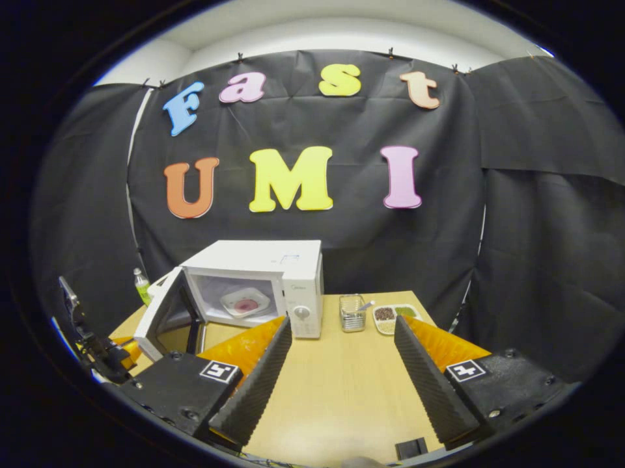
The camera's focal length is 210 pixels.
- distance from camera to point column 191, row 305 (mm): 556
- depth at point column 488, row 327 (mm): 619
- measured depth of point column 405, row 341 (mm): 104
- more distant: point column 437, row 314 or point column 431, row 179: point column 437, row 314
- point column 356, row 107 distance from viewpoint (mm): 716
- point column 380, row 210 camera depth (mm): 803
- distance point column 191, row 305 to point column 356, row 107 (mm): 1050
